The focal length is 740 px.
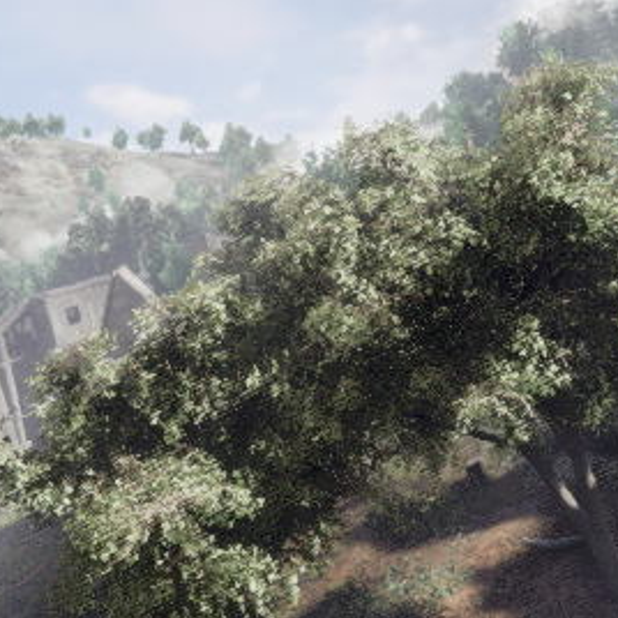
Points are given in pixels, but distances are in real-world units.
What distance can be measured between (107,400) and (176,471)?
209 centimetres

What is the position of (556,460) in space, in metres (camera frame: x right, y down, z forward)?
(5.87, 3.46, 18.53)

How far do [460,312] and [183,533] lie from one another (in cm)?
499

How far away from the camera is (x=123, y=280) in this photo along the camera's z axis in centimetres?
2878

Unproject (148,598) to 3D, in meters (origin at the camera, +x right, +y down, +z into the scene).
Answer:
(-2.02, 3.52, 9.66)

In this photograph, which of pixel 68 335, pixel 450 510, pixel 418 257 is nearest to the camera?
pixel 418 257

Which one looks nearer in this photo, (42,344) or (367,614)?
(367,614)

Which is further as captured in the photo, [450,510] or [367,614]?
[450,510]

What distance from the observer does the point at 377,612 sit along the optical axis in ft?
51.3

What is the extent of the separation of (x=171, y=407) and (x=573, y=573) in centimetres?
769

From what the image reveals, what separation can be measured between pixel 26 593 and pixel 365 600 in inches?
564

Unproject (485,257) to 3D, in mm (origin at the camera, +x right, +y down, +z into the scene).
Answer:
(2748, -885, 11715)

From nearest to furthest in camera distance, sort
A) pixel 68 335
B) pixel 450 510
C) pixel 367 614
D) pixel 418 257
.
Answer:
pixel 418 257 < pixel 367 614 < pixel 450 510 < pixel 68 335

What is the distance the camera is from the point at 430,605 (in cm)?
1458

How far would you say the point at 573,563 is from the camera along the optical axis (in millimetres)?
13877

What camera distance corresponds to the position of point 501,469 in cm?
1983

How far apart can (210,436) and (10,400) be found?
100 feet

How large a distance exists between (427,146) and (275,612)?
1185cm

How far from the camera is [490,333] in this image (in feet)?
35.7

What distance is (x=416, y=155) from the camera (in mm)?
12869

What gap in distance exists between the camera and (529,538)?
1545cm

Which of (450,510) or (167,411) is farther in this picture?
(450,510)

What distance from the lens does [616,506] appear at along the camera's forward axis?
48.9 feet
